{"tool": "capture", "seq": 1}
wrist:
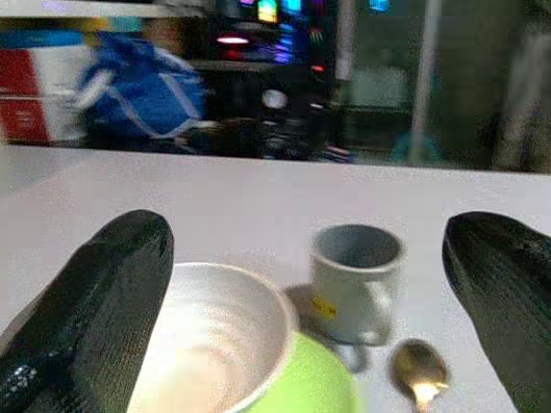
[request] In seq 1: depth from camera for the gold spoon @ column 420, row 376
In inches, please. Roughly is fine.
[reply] 12 in
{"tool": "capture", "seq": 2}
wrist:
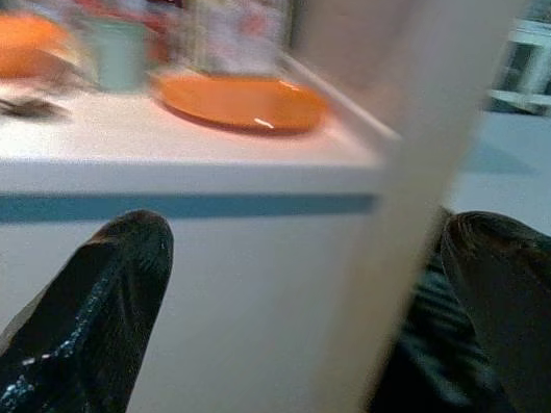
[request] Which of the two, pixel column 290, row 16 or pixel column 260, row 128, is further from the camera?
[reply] pixel column 290, row 16
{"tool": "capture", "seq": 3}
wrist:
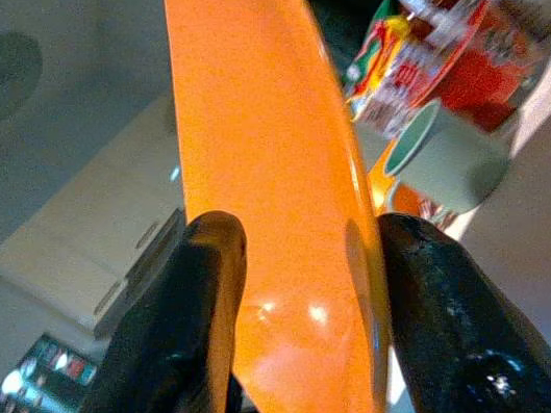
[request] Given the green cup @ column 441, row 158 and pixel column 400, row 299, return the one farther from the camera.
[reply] the green cup @ column 441, row 158
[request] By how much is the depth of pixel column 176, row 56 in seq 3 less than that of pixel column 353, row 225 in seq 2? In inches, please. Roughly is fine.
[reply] 11 in
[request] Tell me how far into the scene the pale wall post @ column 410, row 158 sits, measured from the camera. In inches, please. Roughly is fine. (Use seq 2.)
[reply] 18 in
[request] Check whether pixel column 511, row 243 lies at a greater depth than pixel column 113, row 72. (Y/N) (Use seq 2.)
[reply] N
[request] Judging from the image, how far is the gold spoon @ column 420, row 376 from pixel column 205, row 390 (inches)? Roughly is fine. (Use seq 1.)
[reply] 6 in
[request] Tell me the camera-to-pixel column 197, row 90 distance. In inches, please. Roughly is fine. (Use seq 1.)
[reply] 41 in
